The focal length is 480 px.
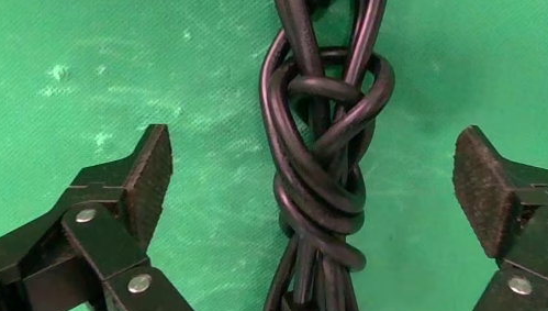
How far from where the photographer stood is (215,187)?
7.66 inches

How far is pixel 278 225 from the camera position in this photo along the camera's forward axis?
200 millimetres

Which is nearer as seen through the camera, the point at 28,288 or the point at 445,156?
the point at 28,288

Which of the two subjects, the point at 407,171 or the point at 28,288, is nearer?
the point at 28,288

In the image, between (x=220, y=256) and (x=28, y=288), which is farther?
(x=220, y=256)

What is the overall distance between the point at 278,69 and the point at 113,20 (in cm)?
6.5

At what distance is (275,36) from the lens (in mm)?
175

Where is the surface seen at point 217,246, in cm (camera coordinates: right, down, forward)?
(-2.3, 3.7, 20.2)

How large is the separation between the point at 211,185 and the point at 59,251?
89mm

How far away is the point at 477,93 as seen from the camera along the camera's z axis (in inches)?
7.10

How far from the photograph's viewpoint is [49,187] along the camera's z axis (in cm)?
19.3

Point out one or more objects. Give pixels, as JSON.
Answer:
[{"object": "thick black power cord", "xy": [322, 136]}]

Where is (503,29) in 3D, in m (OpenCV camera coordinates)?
(0.086, -0.047, 0.172)

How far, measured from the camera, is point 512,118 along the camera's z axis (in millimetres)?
183

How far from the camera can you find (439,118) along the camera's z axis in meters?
0.183

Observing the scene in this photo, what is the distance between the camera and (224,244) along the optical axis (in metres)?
0.202

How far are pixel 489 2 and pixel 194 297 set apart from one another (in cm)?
16.7

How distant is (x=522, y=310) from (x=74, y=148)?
0.162 m
